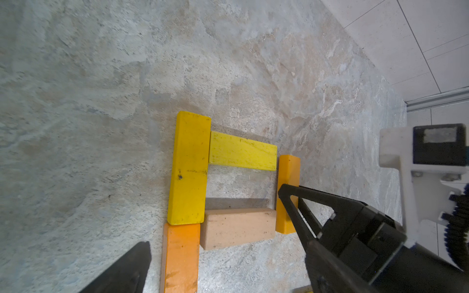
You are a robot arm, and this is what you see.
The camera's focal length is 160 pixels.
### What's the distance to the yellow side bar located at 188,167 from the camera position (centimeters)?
Roughly 13.8 cm

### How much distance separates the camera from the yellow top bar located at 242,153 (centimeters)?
Roughly 16.7 cm

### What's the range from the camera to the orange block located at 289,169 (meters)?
Roughly 0.203 m

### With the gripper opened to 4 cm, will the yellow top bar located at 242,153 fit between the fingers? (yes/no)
Yes

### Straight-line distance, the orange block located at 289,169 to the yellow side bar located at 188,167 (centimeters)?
Roughly 12.7 cm

